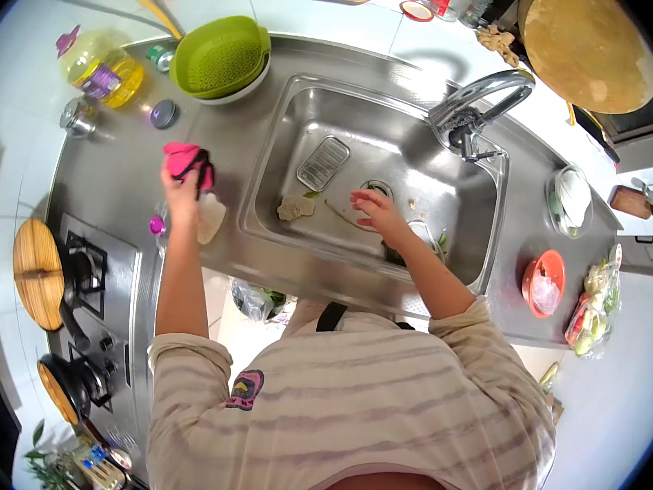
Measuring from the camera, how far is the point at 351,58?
0.513 metres

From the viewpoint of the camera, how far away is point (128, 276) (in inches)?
19.55

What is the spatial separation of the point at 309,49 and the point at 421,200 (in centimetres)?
55.9

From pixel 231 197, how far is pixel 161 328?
397mm

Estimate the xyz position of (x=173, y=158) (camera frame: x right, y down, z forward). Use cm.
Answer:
(-27.8, -15.9, 38.1)

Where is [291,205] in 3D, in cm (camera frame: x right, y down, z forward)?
(-10.1, -11.4, 71.7)

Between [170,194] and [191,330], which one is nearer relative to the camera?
[191,330]

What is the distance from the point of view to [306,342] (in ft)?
0.942

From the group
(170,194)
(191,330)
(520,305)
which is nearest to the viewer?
(191,330)

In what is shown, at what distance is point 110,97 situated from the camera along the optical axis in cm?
43.2

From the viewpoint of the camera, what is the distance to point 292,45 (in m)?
0.532

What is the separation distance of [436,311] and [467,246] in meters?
0.372

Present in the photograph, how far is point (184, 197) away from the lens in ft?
1.229

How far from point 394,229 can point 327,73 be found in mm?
436

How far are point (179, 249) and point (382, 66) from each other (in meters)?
0.620

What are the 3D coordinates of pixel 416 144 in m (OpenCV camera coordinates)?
(0.262, -0.289, 0.652)

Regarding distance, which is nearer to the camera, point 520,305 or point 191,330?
point 191,330

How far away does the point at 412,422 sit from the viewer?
0.168 metres

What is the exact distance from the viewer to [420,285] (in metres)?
0.407

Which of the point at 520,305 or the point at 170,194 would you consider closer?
the point at 170,194

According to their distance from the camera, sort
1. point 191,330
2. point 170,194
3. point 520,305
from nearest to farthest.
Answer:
point 191,330 < point 170,194 < point 520,305

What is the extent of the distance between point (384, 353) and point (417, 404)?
7.4 cm

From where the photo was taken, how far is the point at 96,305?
0.501 meters
